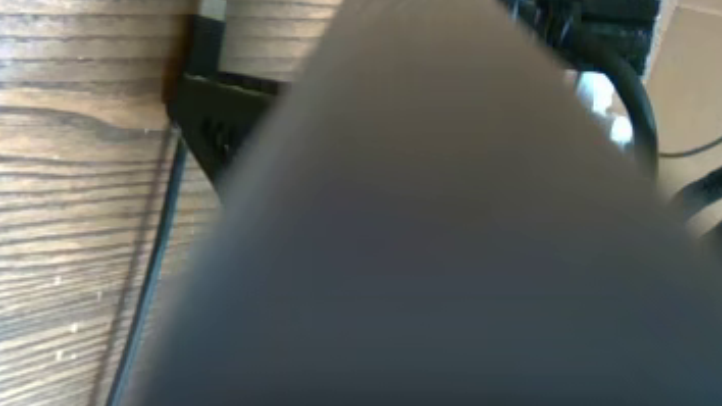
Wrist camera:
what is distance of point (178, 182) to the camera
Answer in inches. I'd say 9.7 in.
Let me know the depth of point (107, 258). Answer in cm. I'd say 23.4 cm.
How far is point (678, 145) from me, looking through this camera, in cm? The camera is 94.0 cm from point (678, 145).
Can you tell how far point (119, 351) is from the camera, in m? Point (119, 351) sits about 0.255 m away.
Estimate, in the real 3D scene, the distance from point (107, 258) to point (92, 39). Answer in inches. Looks like 3.0 in.
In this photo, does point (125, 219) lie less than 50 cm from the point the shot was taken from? yep
